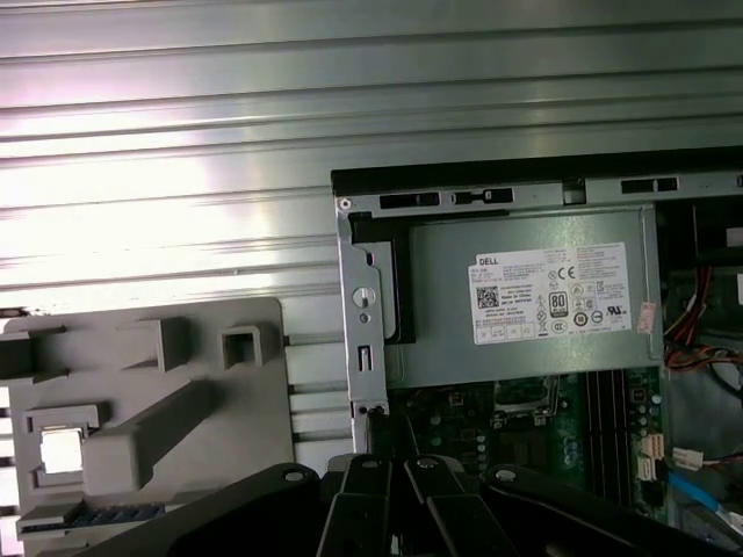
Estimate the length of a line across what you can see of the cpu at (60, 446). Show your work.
True span ≈ 3.3 cm
Edges: (60, 429), (60, 472)
Span in pixels = 472 - 429 = 43 px
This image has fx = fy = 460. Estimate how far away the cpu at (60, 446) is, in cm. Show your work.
Distance from the camera = focal length × true span / span in pixels = 460 × 3.3 / 43 = 35.3 cm
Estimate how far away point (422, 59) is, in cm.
37.4
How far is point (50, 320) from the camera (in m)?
0.362
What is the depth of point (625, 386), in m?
0.363
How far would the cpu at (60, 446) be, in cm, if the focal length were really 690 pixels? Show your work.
Distance from the camera = focal length × true span / span in pixels = 690 × 3.3 / 43 = 53.0 cm
